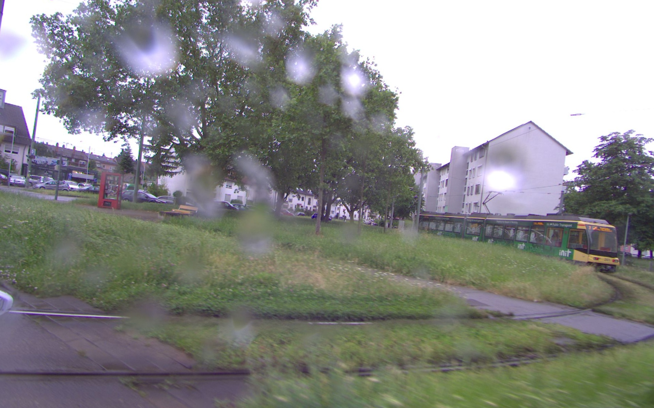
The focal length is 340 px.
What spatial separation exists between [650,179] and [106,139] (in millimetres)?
48820

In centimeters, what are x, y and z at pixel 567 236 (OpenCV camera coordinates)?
(1550, 144, 2176)

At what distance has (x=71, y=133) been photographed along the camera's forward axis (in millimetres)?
23861

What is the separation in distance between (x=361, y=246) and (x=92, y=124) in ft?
80.1

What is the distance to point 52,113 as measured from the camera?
19546 mm

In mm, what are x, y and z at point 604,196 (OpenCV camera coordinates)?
(27770, -1596, 33837)

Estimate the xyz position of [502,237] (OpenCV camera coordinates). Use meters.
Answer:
(15.12, 2.01, 29.26)

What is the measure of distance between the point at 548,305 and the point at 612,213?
1271 inches

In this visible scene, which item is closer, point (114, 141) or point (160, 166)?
point (114, 141)

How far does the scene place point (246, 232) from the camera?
14.1 metres

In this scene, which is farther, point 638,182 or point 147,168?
point 147,168

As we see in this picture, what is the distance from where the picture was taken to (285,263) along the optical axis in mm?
7051

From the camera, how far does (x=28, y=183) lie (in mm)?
43973

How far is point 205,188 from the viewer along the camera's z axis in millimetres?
29137

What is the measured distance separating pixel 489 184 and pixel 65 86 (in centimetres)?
4771

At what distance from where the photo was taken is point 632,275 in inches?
721

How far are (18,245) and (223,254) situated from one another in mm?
3441

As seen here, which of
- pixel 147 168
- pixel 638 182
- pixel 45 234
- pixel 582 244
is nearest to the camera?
pixel 45 234

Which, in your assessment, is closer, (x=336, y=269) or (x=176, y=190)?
(x=336, y=269)

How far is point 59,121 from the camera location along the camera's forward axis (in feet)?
79.8

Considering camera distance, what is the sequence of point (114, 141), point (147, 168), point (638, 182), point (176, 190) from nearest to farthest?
1. point (114, 141)
2. point (638, 182)
3. point (147, 168)
4. point (176, 190)

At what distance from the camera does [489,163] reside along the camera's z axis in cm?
4802

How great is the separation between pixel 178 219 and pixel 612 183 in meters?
38.1
